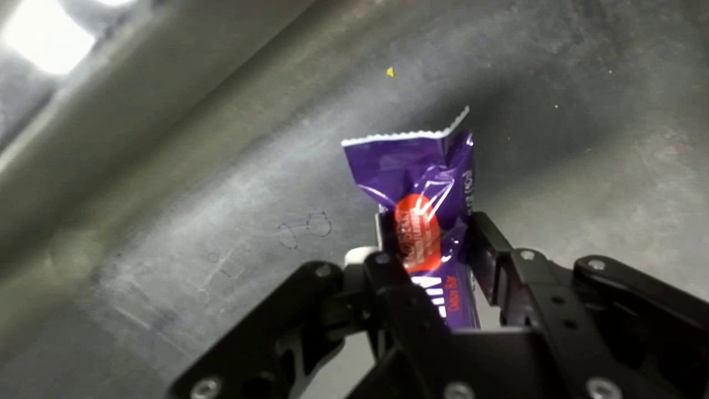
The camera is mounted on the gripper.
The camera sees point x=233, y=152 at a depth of 22.7 cm.
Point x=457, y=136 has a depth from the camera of 14.9 cm.
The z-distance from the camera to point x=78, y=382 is 23.7 cm.
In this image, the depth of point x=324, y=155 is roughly 22.1 cm.
